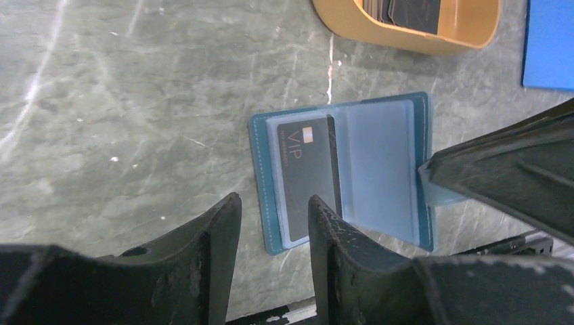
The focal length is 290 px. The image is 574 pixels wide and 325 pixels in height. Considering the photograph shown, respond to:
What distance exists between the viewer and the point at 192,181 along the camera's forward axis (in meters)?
0.187

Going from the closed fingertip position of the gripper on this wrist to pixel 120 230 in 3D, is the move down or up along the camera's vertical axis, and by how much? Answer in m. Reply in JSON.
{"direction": "down", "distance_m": 0.021}

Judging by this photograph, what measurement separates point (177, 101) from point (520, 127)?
183 millimetres

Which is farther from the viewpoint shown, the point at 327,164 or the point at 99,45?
the point at 327,164

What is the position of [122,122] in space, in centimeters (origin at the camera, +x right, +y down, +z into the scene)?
(-9.2, -2.3, 16.4)

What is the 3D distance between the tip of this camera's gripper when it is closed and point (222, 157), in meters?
0.062

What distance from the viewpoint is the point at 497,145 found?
5.24 inches

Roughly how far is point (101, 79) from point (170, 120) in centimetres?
4.1

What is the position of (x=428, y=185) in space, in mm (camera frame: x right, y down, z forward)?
(80, 12, 163)

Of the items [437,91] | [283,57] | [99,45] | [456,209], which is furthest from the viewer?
[456,209]

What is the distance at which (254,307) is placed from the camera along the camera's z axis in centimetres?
22.0

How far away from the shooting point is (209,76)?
0.185m

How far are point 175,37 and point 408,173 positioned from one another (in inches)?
6.44

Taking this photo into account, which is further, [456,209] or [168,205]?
[456,209]

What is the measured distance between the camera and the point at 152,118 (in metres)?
0.171

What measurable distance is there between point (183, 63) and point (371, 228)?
0.176 metres

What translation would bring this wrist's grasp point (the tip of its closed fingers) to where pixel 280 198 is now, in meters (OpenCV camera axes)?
(0.002, 0.007, 0.059)

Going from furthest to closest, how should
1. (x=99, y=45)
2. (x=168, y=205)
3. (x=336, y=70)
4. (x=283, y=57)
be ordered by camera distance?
(x=336, y=70), (x=283, y=57), (x=168, y=205), (x=99, y=45)

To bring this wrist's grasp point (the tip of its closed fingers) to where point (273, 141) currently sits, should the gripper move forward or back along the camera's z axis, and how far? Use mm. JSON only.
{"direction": "forward", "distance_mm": 53}

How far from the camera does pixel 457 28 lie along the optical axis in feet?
0.954

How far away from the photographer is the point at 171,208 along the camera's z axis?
18.2cm

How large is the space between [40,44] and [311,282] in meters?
0.236

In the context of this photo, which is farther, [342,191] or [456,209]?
[456,209]

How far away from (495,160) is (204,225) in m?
0.132

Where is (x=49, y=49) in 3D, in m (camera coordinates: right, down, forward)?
(-0.118, -0.058, 0.144)

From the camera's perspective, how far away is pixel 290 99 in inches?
8.50

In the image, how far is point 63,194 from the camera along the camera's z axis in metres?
0.154
